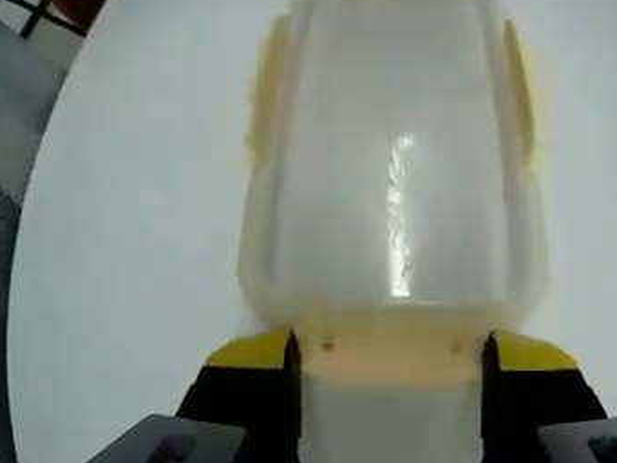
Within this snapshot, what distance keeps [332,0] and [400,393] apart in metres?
0.18

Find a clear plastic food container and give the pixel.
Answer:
[393,143]

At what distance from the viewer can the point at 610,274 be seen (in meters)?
0.12

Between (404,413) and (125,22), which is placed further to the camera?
(125,22)

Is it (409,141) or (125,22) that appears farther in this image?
(125,22)

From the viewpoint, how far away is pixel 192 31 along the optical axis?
190mm

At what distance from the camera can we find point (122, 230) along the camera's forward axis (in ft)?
0.53

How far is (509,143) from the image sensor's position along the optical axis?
0.13 m

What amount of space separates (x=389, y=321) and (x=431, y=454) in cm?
5.3

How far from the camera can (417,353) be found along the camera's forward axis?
11.5 cm

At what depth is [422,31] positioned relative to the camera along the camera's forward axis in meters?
0.15

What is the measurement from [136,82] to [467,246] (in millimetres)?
185

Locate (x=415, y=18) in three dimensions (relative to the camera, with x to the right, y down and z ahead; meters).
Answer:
(0.048, -0.101, 0.157)

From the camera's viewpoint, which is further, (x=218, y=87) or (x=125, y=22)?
(x=125, y=22)

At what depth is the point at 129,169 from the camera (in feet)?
0.56

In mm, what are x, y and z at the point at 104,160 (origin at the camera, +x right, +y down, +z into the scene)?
(-107, -31, 176)

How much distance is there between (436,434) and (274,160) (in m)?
0.12

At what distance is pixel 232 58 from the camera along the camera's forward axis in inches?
6.97
